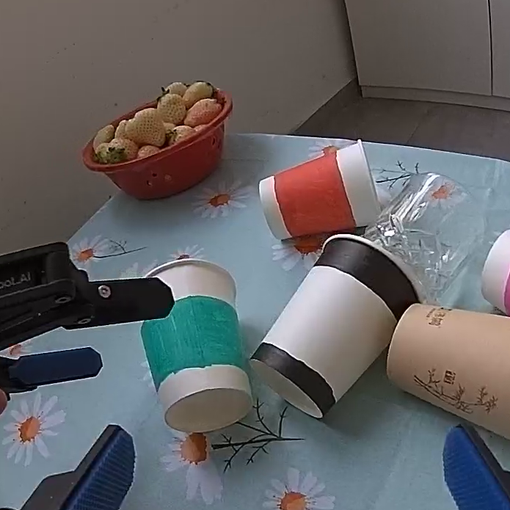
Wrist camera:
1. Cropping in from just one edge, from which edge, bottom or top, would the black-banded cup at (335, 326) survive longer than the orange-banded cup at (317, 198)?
Top.
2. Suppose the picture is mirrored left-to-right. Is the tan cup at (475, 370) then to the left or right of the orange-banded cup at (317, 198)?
Left.
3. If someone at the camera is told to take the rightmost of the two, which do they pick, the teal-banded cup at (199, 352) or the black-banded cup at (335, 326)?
The black-banded cup.
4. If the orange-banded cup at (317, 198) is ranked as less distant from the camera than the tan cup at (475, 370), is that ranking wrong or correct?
Wrong.
